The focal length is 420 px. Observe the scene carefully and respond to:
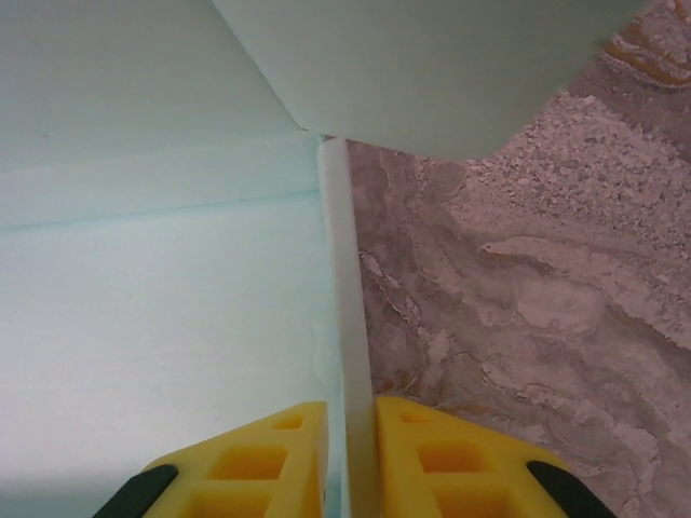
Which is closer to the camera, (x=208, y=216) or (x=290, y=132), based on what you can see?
(x=290, y=132)

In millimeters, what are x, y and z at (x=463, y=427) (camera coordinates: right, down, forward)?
(21, 30, 75)

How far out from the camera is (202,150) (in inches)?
4.02

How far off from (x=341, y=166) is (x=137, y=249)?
8.3 cm

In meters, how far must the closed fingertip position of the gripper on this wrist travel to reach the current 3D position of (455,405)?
0.044

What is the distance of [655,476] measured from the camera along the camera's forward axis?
4.58 inches

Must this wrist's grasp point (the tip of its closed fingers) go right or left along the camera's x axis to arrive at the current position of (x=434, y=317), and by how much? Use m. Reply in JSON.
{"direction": "right", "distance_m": 0.025}

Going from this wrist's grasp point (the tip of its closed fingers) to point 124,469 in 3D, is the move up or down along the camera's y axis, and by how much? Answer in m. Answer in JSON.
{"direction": "down", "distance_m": 0.031}

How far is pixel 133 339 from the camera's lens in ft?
0.446

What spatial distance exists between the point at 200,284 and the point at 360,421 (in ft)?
0.245

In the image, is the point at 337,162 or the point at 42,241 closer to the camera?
the point at 337,162

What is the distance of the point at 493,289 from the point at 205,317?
90 mm

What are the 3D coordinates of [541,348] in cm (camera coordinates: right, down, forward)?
(5.7, 2.6, 12.4)

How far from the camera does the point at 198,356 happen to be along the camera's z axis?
13.3 centimetres

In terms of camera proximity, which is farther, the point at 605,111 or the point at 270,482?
the point at 605,111

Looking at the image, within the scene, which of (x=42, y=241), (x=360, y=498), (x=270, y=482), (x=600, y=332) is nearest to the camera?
(x=270, y=482)

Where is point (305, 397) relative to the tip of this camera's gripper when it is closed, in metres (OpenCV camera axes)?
(-0.014, 0.007, 0.035)

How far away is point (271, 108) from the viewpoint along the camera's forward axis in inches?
3.22

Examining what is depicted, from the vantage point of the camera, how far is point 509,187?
130 mm

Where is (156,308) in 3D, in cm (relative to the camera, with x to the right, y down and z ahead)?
(-6.2, 1.6, 13.6)

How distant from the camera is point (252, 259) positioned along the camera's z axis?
13.4cm

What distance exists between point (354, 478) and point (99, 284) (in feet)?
0.349

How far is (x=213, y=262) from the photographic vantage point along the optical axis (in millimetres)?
136

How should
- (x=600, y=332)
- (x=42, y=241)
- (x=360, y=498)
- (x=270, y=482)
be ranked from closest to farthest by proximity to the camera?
(x=270, y=482)
(x=360, y=498)
(x=600, y=332)
(x=42, y=241)

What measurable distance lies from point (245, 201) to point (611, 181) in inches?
4.47

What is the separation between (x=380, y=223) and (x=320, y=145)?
4.3 centimetres

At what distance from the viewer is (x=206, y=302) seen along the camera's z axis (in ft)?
0.441
